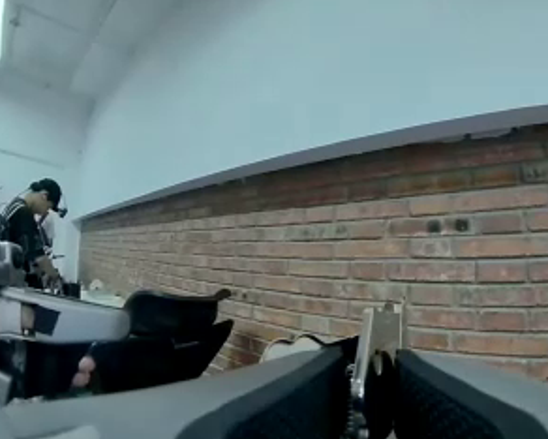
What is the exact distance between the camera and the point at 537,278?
0.429 m

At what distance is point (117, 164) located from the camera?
2.250 m

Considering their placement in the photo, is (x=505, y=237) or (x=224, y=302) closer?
(x=505, y=237)

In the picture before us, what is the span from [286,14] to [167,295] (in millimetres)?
1067

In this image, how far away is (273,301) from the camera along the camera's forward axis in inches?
39.51

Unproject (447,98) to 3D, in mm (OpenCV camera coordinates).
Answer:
(366, -275, 513)

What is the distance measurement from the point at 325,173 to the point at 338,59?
35.7 cm

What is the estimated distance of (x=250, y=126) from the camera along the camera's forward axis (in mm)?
1010

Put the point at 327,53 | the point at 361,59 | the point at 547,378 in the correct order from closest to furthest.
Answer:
1. the point at 547,378
2. the point at 361,59
3. the point at 327,53

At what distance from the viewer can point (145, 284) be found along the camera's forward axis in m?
1.858

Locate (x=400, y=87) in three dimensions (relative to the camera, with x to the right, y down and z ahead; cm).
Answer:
(29.1, -32.9, 60.3)

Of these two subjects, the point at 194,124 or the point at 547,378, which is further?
the point at 194,124

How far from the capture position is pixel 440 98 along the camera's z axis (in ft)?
1.728

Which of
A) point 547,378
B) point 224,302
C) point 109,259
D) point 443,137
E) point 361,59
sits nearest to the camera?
point 547,378

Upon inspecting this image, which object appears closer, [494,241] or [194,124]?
[494,241]

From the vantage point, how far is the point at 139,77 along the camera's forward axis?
228.7 cm

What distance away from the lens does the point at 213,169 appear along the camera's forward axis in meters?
1.146

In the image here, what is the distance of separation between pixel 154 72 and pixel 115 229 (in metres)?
1.333

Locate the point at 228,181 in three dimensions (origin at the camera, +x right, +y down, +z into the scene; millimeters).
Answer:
(-205, -168, 1296)

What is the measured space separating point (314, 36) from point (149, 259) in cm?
159.3

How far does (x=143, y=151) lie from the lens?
1.803 metres

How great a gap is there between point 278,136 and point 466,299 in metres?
0.716

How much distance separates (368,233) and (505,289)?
392mm
